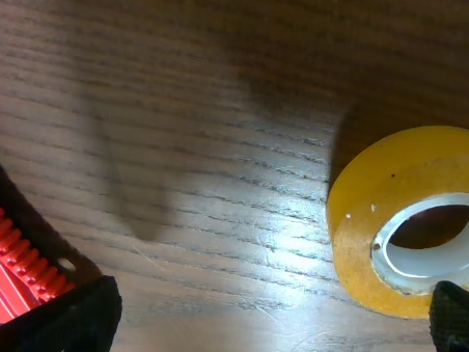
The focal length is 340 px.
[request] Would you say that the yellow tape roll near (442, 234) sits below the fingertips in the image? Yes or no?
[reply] No
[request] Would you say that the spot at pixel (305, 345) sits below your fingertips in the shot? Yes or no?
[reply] Yes
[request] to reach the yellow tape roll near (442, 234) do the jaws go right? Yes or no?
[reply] Yes
